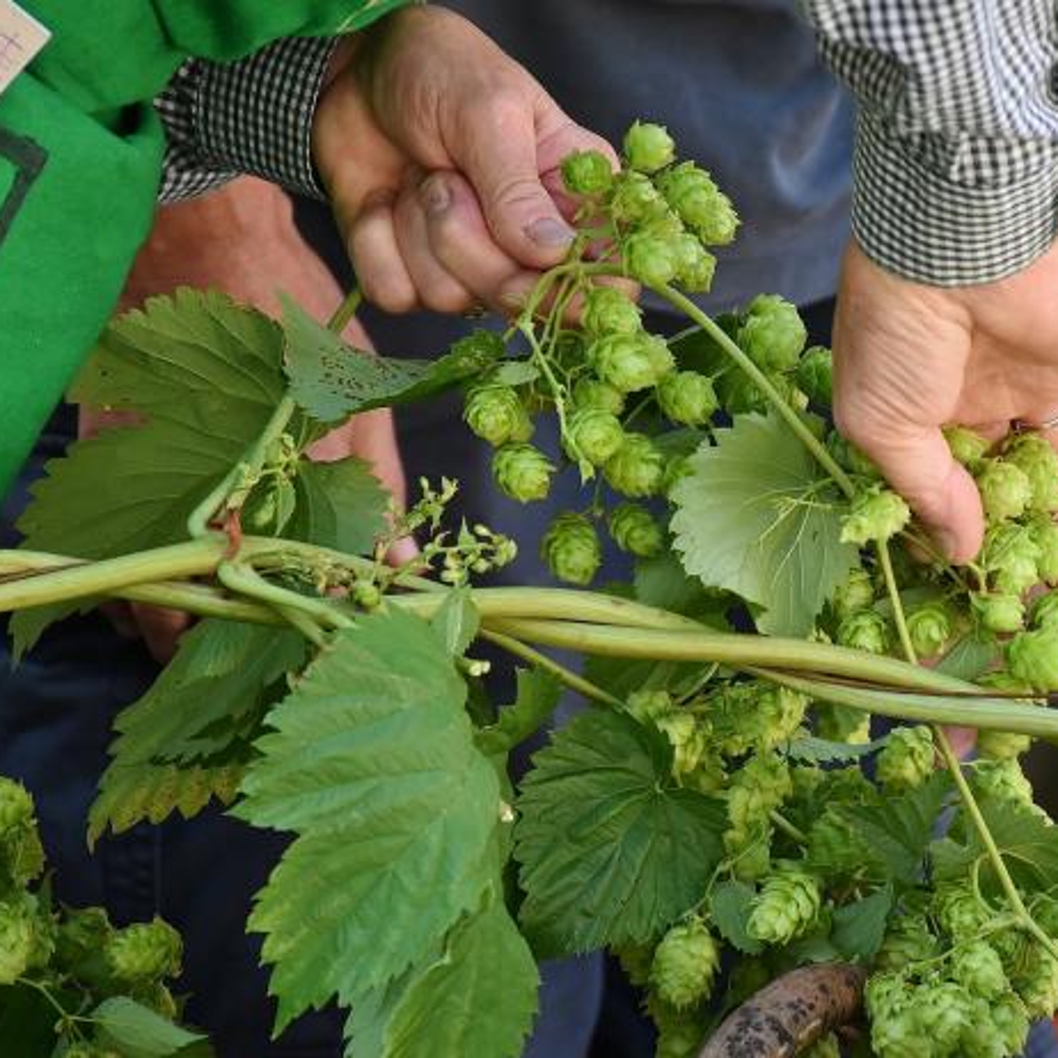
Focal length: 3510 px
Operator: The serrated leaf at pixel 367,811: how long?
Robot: 0.14 metres
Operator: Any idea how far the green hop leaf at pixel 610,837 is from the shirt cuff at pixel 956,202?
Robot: 0.28 metres
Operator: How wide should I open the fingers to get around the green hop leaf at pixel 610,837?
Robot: 0.09 metres
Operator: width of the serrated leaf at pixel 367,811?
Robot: 0.09 metres
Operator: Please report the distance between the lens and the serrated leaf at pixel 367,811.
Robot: 1.22 metres
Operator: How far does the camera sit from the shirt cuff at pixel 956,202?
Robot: 1.38 metres
